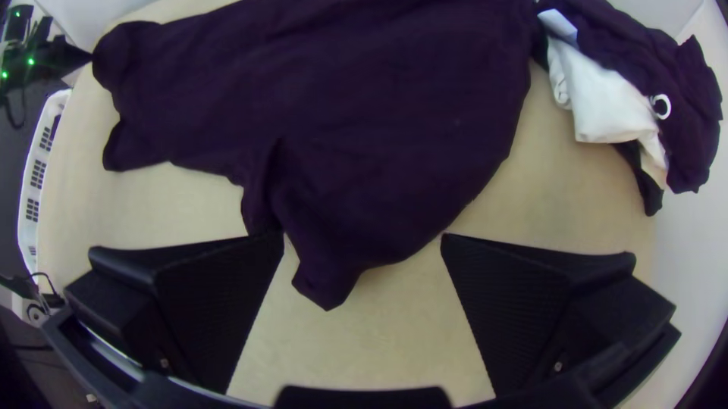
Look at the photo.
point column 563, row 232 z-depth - 7.8 inches
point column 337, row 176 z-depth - 8.1 inches
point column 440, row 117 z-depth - 8.7 inches
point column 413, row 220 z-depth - 7.6 inches
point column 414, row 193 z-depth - 7.7 inches
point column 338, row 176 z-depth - 8.1 inches
